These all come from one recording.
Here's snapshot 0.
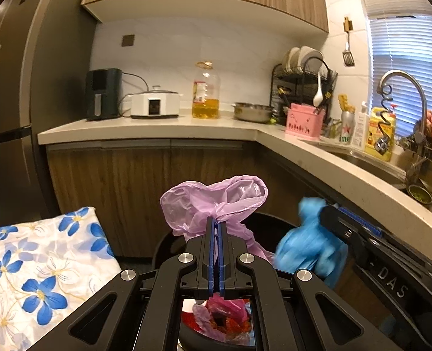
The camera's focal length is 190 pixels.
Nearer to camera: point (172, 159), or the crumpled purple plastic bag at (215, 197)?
the crumpled purple plastic bag at (215, 197)
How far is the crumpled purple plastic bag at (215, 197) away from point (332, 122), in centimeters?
103.7 centimeters
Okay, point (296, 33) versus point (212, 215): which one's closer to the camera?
point (212, 215)
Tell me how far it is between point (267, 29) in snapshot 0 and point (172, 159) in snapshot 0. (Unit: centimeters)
120.0 centimeters
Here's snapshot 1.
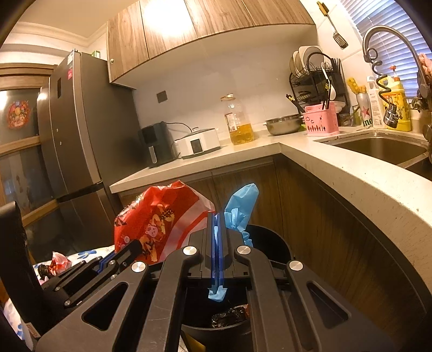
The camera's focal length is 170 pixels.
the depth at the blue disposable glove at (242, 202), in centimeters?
15.6 centimeters
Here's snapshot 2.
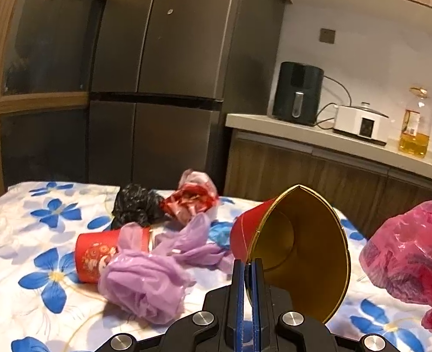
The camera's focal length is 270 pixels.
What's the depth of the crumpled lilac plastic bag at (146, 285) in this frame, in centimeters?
20.1 centimeters
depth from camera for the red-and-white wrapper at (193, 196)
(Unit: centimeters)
39.9 centimeters
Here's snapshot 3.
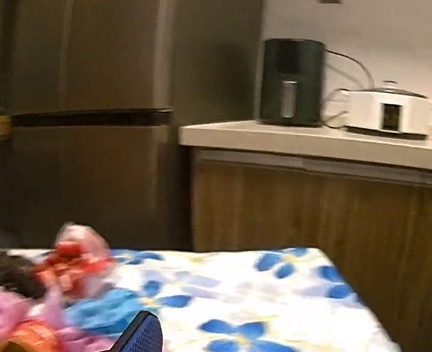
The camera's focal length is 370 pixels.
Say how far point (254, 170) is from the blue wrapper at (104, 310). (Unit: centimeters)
68.7 centimeters
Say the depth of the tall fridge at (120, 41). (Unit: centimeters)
91.4 centimeters
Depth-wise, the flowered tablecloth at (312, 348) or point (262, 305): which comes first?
the flowered tablecloth at (312, 348)
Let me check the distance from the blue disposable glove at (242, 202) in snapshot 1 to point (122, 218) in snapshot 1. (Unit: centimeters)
12.8 centimeters
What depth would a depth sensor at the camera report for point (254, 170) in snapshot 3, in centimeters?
94.8 centimeters
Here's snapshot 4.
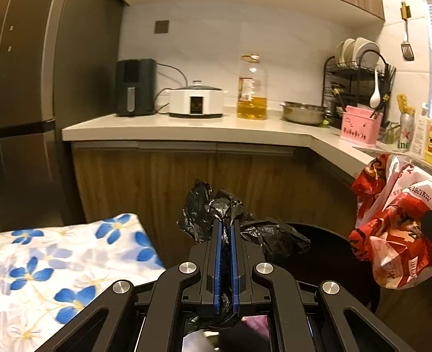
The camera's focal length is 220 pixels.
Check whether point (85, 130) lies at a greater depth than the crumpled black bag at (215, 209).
yes
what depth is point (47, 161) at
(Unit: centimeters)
62.7 centimeters
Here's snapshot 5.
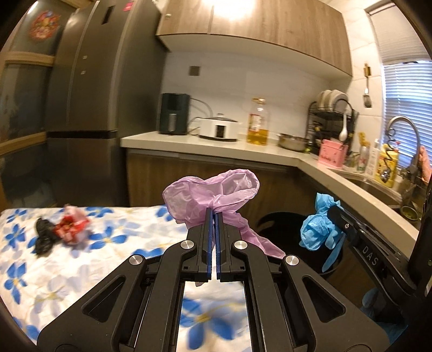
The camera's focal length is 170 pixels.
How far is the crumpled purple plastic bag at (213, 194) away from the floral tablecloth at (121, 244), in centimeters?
31.3 centimeters
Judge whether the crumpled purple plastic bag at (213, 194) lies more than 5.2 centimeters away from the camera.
yes
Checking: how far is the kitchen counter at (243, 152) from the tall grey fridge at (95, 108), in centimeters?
81.1 centimeters
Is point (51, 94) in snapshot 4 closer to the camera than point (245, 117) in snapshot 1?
yes
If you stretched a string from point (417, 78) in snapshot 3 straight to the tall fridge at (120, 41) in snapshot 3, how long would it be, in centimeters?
102.8 centimeters
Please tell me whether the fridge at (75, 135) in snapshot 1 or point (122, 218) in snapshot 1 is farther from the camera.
the fridge at (75, 135) in snapshot 1
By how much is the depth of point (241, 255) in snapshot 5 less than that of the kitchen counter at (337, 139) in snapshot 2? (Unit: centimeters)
77.0 centimeters
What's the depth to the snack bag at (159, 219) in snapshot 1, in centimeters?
19.4 centimeters
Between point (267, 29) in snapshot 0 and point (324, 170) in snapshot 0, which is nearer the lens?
point (324, 170) in snapshot 0
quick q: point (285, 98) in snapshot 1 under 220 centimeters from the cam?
yes
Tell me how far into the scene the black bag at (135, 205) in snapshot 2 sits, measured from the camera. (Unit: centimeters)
36.2 centimeters
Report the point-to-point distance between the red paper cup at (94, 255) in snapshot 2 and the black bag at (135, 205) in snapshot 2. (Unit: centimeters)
13.5 centimeters
